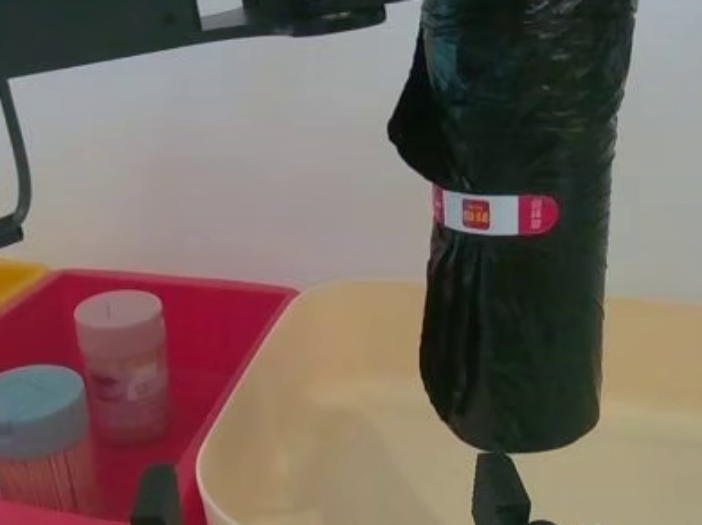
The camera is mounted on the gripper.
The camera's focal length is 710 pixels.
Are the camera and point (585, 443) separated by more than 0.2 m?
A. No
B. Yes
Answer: B
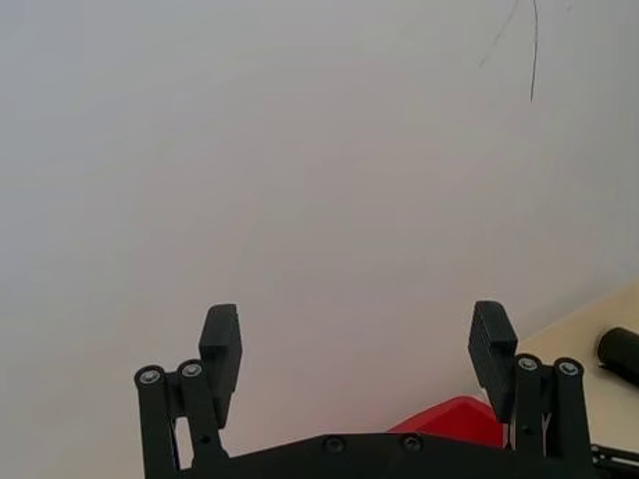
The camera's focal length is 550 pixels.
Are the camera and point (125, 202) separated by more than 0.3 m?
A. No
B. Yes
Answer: B
